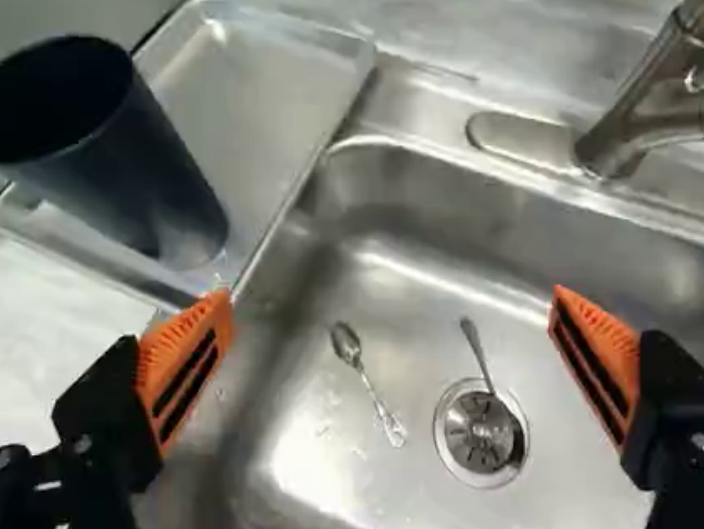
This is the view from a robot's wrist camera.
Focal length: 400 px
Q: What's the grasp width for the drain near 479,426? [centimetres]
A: roughly 11.2 centimetres
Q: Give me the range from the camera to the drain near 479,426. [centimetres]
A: roughly 47.4 centimetres
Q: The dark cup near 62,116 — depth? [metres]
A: roughly 0.242 metres
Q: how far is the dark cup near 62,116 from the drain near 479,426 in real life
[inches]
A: roughly 19.6 inches
